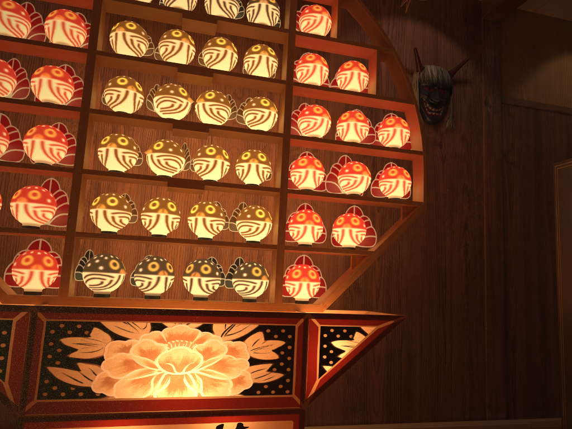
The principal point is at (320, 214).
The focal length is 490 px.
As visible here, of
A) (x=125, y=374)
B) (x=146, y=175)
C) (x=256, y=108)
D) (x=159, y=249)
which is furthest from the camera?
(x=159, y=249)

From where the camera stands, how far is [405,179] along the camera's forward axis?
2055 mm

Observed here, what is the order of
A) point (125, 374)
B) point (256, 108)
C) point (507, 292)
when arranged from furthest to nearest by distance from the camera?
point (507, 292), point (256, 108), point (125, 374)

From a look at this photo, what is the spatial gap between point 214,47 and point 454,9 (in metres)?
1.78

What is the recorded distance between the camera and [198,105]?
1889 millimetres

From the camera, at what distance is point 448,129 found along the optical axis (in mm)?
2868

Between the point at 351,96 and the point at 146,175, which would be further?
the point at 351,96

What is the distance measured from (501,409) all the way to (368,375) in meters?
0.81

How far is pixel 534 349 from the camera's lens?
2862mm

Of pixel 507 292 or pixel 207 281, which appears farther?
pixel 507 292

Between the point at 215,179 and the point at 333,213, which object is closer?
the point at 215,179

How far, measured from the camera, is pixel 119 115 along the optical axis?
1776mm

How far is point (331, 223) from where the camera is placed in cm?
261

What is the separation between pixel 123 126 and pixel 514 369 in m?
2.47

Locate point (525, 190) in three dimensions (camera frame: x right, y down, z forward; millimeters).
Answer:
(1246, -144, 2996)

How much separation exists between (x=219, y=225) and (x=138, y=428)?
718 mm

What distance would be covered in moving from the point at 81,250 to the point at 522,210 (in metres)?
2.42

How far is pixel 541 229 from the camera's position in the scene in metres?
2.99

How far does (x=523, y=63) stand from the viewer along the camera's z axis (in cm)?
312

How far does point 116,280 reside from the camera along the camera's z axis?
1710 mm

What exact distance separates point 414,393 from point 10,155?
7.08ft

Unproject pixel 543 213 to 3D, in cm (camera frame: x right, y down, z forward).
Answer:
(136, -1, 301)

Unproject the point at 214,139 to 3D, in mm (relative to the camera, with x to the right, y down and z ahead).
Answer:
(-537, -377, 2495)
